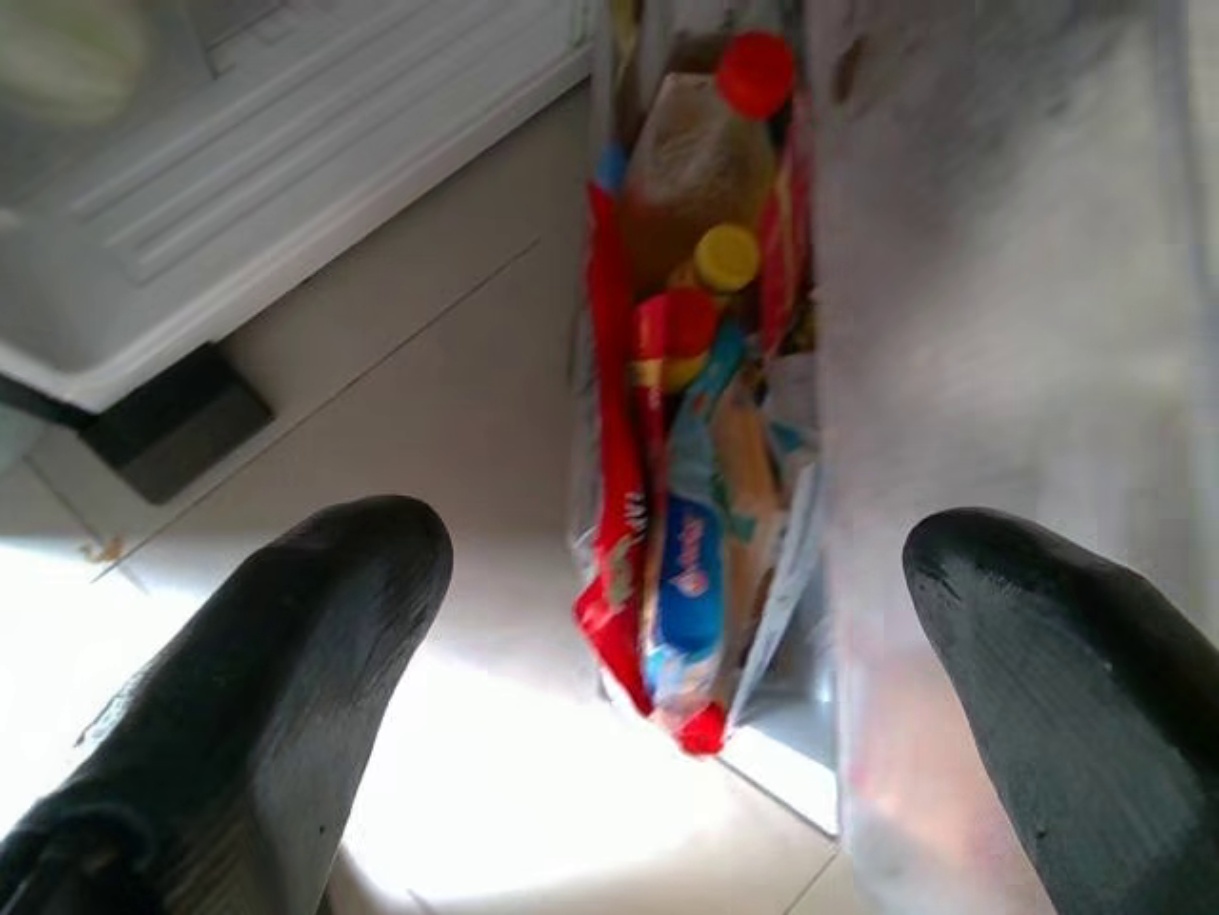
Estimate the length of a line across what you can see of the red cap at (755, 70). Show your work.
Actual size ~ 3.5 cm
Opposite edges: (730, 45), (785, 100)
Size in the image = sqrt((785 - 730)**2 + (100 - 45)**2) = 78 px
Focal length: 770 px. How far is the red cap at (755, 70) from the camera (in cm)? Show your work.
Depth = focal length * actual size / size in the image = 770 * 3.5 / 78 = 34.6 cm
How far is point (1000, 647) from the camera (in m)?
0.08
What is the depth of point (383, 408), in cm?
60.9
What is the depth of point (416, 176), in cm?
57.9
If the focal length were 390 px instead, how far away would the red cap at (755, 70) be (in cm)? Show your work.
Depth = focal length * actual size / size in the image = 390 * 3.5 / 78 = 17.5 cm
